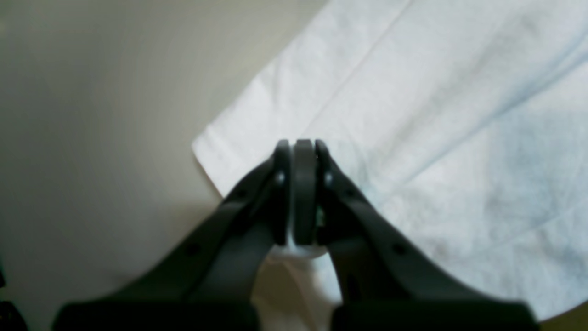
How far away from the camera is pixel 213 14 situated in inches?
5.68

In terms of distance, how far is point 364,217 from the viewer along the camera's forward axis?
7.4cm

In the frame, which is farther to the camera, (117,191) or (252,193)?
(117,191)

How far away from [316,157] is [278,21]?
9.0cm

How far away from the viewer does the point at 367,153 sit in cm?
15.0

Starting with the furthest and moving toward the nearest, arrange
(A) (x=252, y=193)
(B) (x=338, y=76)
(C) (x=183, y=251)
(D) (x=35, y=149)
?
(D) (x=35, y=149), (B) (x=338, y=76), (A) (x=252, y=193), (C) (x=183, y=251)

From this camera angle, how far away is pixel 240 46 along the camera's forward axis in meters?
0.150

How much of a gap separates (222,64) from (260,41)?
2.7 centimetres

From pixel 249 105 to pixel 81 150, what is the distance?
152 millimetres

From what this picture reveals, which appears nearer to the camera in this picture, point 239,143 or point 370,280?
point 370,280

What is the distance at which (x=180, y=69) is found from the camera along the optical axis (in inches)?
6.23

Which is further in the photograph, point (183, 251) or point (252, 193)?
point (252, 193)

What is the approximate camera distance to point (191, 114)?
165mm

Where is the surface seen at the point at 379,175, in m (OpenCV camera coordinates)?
(0.048, 0.004, 0.149)

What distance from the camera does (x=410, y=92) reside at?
14.1 cm

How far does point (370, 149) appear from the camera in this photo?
0.490ft

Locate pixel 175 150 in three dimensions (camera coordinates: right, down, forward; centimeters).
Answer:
(-8.6, -1.2, 17.4)

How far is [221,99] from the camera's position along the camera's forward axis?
6.32 inches

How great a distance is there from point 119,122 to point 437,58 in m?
0.213

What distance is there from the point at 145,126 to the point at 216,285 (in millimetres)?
155

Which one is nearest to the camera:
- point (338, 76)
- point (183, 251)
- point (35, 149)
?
point (183, 251)

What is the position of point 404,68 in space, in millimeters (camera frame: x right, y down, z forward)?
(60, -56, 140)

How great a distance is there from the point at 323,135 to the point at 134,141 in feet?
0.449
